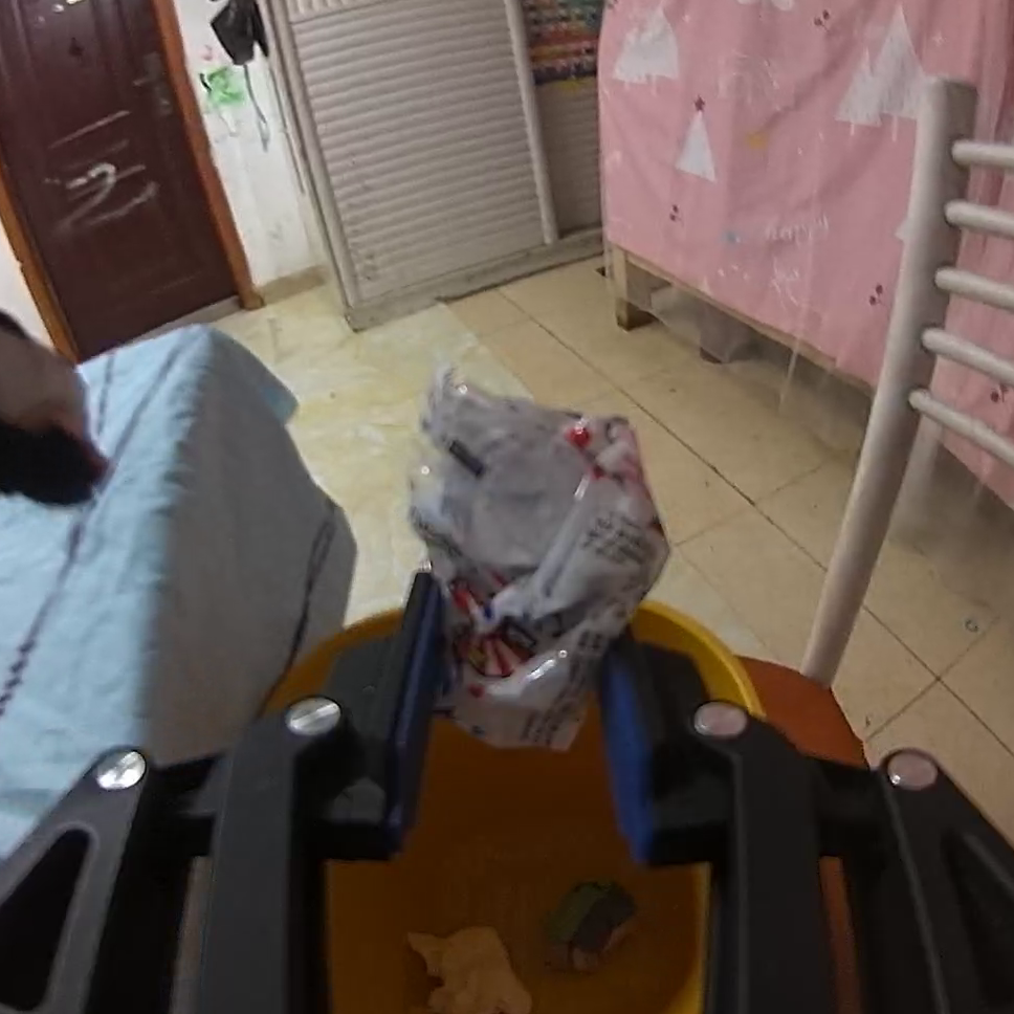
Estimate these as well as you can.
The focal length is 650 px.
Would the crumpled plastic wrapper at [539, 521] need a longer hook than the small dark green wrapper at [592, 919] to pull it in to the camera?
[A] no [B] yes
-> A
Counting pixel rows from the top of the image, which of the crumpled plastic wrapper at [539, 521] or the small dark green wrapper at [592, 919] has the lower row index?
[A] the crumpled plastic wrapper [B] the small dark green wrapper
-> A
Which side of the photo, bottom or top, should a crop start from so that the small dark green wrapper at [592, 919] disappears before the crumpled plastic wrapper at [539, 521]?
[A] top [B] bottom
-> B
